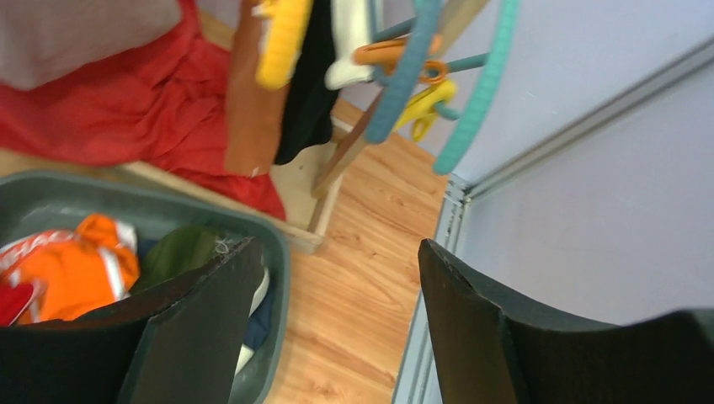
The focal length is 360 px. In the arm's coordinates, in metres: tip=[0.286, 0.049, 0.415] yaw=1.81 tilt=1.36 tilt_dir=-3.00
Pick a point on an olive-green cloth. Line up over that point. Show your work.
Olive-green cloth: pixel (184, 250)
Going straight down, the gripper lands at: (223, 341)
Offset right in the image ≈ -0.068 m
Offset up in the image ≈ 0.104 m
Image right, in the arm's axes = (cos(yaw), sin(yaw)) = (cos(1.81), sin(1.81)) = (-0.237, 0.972)
Image up, in the arm's axes = (-sin(yaw), cos(yaw)) = (-0.972, -0.237)
Move = offset right × image right + offset up × image up = -0.068 × (-0.237, 0.972) + 0.104 × (-0.972, -0.237) = (-0.085, -0.091) m
New position = tip + move = (0.286, 0.049) + (-0.085, -0.091) = (0.201, -0.042) m
Length of the move = √((-0.085)² + (-0.091)²) = 0.125 m
Lined up before moving (within 0.02 m)? 0.125 ≥ 0.02, so no
